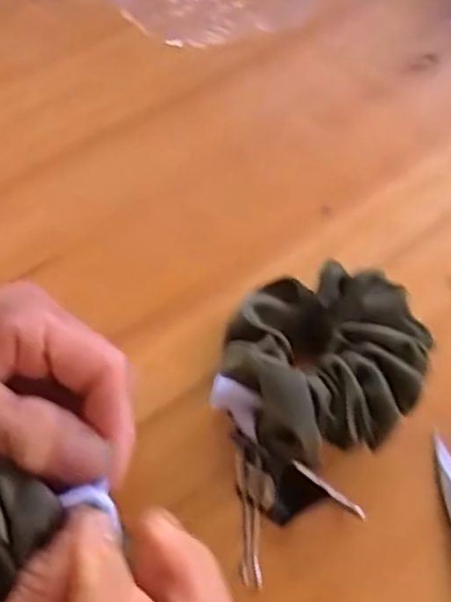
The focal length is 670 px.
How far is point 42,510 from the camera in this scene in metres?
0.202

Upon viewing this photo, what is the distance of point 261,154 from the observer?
35.1 centimetres

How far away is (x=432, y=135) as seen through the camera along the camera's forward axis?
354 mm

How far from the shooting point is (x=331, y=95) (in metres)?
0.368

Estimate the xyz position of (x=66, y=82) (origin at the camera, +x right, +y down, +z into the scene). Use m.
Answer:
(-0.091, -0.125, 0.376)

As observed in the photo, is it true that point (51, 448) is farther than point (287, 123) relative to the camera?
No

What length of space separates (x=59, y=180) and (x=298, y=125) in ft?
0.424

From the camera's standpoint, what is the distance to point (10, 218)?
33.1cm

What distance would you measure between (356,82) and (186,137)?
0.105 m

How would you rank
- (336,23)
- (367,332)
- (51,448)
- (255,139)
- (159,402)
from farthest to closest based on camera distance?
(336,23) → (255,139) → (159,402) → (367,332) → (51,448)

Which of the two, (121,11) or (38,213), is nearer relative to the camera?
(38,213)

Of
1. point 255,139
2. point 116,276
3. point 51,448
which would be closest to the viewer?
point 51,448

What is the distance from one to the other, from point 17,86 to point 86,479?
255mm

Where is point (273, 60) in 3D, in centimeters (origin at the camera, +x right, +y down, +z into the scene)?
(2.7, -13.6, 37.7)

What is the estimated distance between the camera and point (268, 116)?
0.363 meters

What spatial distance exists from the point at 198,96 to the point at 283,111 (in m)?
0.048

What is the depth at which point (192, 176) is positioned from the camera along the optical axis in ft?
1.123

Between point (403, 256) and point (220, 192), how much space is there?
0.309 ft

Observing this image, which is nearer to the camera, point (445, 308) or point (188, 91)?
point (445, 308)

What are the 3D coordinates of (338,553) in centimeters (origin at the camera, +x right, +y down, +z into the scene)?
(4.1, 9.3, 25.6)

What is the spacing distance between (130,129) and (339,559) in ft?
0.764

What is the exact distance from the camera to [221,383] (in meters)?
0.238

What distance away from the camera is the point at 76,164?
1.142 feet
